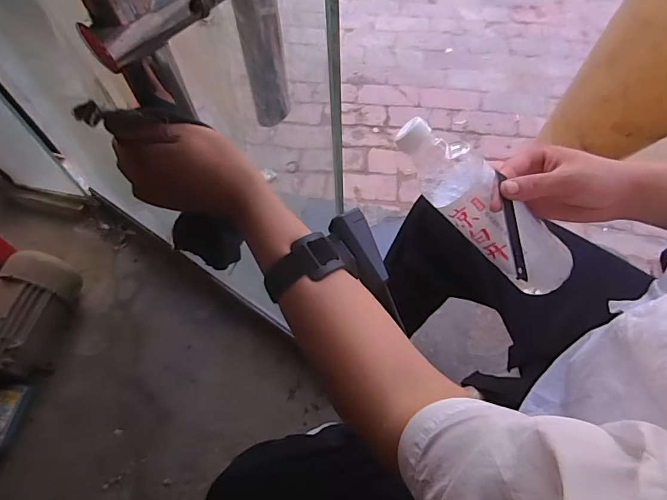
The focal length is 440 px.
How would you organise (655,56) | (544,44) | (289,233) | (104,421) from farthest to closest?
(544,44) > (104,421) > (655,56) > (289,233)

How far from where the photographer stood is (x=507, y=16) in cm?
207.2

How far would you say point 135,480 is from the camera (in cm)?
96.8

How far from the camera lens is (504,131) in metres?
1.666

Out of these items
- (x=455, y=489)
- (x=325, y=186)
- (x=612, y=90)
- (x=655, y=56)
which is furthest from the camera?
(x=325, y=186)

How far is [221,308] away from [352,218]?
86.9cm

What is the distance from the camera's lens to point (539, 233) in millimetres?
440

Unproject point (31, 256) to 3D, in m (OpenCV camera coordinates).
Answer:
(-0.728, 0.016, 1.063)

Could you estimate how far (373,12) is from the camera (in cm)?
211.4

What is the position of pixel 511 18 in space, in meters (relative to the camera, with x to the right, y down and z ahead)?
(0.832, -1.083, 2.052)

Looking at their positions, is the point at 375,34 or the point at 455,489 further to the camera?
the point at 375,34

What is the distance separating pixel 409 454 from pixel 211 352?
0.927 m

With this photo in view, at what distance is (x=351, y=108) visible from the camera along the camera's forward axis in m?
1.780

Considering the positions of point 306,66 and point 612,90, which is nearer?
point 612,90

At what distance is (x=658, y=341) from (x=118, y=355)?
1156mm

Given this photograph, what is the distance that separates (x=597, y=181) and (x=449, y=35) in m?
1.888

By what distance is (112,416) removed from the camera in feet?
3.380

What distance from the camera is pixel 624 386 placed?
27.1cm

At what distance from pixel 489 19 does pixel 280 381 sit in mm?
1926

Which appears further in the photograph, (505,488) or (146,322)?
(146,322)

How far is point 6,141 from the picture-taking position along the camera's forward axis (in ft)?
3.820

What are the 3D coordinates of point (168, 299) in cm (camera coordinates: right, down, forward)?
(-44.2, 13.1, 117.7)

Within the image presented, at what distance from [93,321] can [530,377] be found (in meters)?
1.065
